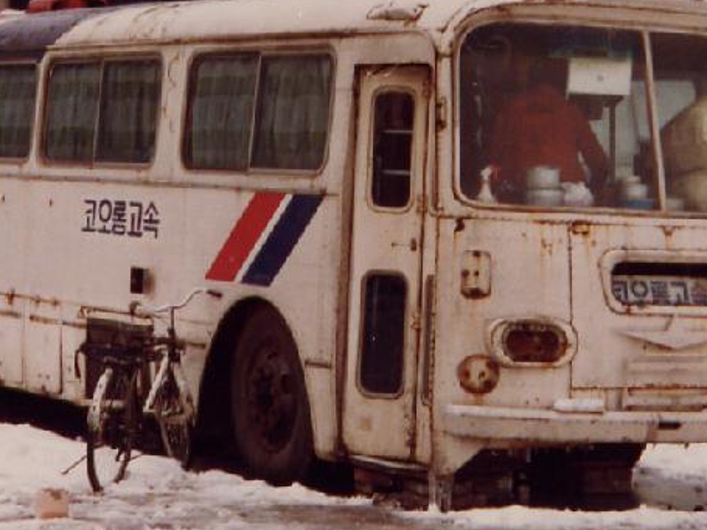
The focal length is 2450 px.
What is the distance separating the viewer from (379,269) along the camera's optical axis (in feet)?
41.7

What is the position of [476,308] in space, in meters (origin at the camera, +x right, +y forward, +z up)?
(0.62, 12.31, -0.22)

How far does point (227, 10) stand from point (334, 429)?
298cm

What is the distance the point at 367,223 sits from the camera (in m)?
12.8

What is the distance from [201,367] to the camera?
14168 mm

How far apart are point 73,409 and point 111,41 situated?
4.05m

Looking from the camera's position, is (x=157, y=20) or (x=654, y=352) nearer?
(x=654, y=352)

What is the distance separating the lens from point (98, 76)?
621 inches

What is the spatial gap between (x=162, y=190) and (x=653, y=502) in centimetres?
355

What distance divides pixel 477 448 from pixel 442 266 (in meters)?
0.93

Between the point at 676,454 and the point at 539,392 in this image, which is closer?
the point at 539,392

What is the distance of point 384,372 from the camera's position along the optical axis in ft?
41.4

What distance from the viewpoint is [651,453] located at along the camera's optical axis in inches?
619

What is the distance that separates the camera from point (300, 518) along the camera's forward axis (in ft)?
40.0

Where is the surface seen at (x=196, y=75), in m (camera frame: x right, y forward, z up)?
(-0.94, 14.61, 1.14)

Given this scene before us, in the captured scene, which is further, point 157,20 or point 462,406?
point 157,20

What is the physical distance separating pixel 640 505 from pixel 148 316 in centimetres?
309

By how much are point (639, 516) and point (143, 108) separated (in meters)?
4.45

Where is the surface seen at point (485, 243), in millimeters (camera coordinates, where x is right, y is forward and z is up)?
(665, 12341, 110)

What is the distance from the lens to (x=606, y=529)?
12.0m

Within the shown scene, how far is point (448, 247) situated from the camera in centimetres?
1233
